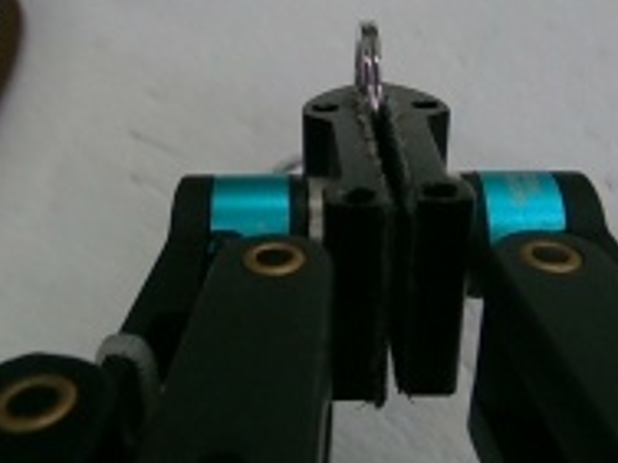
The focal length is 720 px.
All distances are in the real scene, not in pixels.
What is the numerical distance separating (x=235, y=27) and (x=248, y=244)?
9.9cm

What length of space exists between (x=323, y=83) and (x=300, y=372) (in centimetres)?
10.6

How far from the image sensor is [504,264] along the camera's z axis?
0.076 meters

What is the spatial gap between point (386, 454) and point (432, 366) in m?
0.039

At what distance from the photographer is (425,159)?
0.092 meters

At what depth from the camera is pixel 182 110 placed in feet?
0.516

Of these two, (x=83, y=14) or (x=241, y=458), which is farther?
(x=83, y=14)

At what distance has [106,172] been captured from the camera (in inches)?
5.99

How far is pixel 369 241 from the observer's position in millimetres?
87

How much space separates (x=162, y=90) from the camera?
0.160m

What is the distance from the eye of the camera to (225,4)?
0.551 ft

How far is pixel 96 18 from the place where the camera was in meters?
0.169

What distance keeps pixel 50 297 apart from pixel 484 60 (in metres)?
0.105

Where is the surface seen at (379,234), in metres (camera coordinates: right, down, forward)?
(0.009, 0.000, 0.087)

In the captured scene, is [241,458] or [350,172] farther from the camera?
[350,172]

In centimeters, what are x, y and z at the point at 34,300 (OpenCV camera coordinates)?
(-5.4, 1.3, 14.2)

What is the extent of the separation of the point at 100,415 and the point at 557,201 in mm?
60

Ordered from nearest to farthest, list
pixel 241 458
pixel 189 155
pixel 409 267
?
1. pixel 241 458
2. pixel 409 267
3. pixel 189 155

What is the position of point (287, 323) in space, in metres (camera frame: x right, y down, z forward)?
(-0.002, 0.009, 0.068)

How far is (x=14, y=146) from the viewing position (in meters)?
0.156

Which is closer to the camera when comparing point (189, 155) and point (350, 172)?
point (350, 172)

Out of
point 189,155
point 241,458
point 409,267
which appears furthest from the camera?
point 189,155

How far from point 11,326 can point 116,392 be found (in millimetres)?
89
